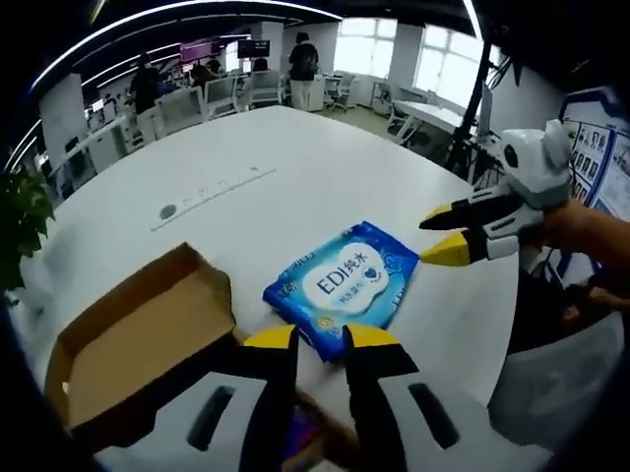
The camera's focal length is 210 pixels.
| distance from camera to point (338, 342) | 6.6 in |
| distance from camera to point (203, 231) | 11.7 in |
| distance from camera to point (217, 78) | 65.5 in |
| distance from camera to point (298, 209) | 13.8 in |
